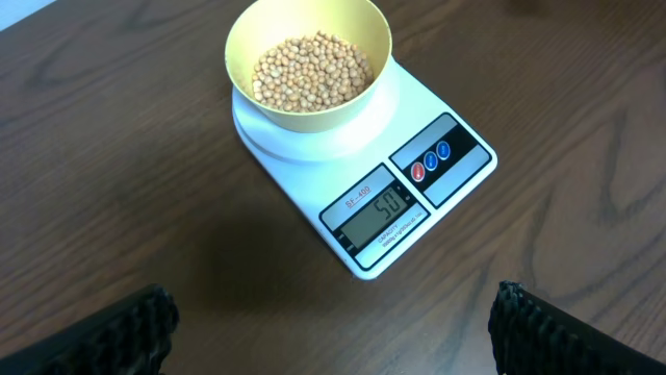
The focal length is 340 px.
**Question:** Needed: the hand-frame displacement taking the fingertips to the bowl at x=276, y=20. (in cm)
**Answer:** 5 cm left, 7 cm up and 23 cm forward

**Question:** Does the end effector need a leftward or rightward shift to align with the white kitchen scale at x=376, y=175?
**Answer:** right

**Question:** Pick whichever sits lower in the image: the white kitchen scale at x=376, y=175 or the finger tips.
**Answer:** the finger tips

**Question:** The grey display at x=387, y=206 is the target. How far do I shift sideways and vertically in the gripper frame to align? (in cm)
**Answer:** 4 cm right and 5 cm down

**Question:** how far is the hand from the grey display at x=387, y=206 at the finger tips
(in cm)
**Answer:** 17 cm

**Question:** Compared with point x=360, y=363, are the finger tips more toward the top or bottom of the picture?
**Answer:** top

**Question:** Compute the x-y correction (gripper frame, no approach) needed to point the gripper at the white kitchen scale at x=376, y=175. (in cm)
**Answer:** 3 cm right and 4 cm down

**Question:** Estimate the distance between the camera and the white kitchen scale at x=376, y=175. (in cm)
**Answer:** 27 cm

